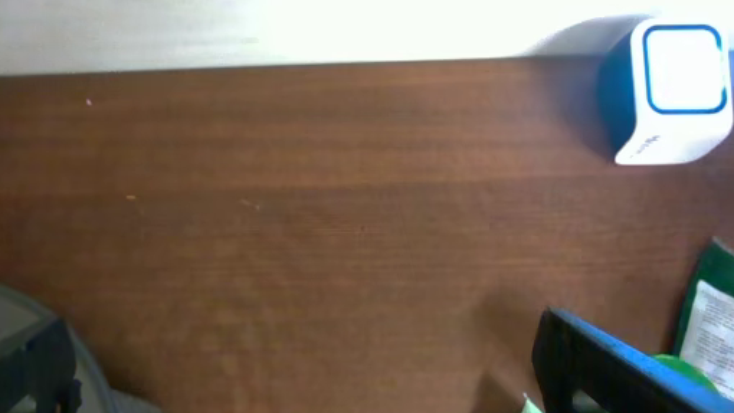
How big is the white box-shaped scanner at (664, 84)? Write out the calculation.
Real size ≈ 14.0 cm
Edge pixels: (662, 18), (668, 162)
Size in pixels = sqrt((668 - 662)^2 + (162 - 18)^2) = 144 px
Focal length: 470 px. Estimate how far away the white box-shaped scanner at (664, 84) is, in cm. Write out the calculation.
Depth = focal length * real size / size in pixels = 470 * 14.0 / 144 = 45.7 cm
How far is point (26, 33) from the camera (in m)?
0.482
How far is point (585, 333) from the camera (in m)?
0.081
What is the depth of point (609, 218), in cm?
45.8
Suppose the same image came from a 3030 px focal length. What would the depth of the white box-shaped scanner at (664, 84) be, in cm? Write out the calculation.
Depth = focal length * real size / size in pixels = 3030 * 14.0 / 144 = 294.6 cm
